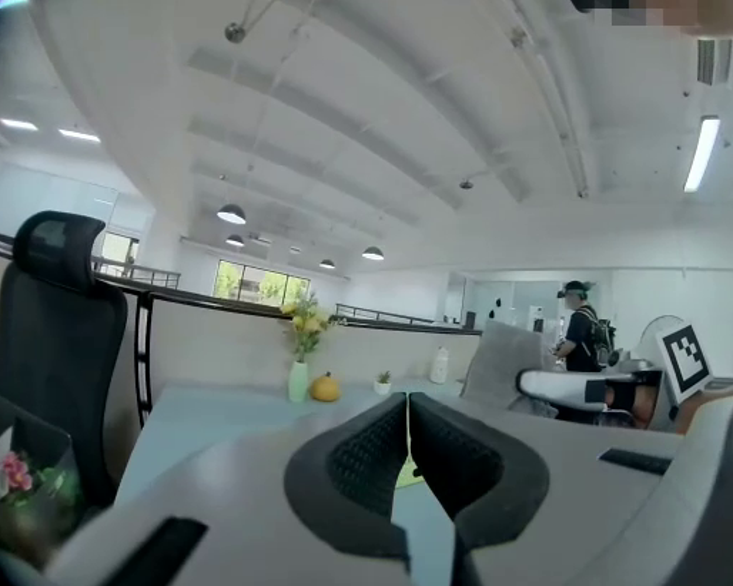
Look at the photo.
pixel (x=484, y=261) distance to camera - 3.82 meters
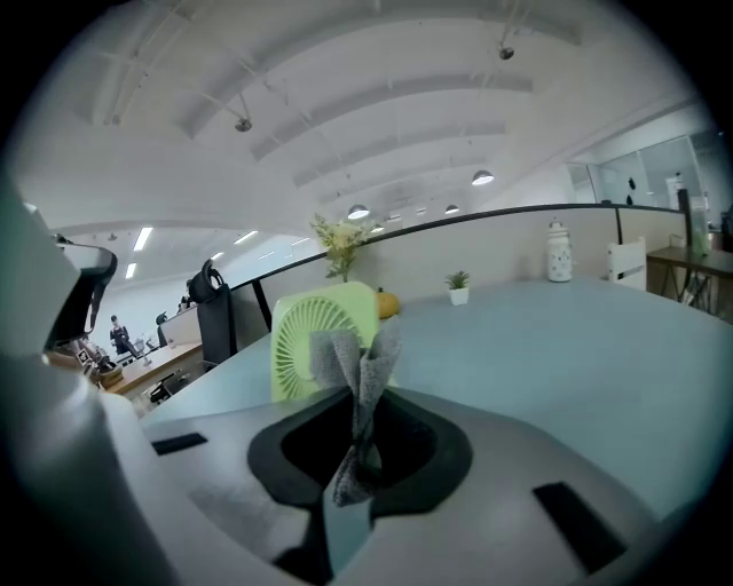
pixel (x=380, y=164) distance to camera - 3.68 meters
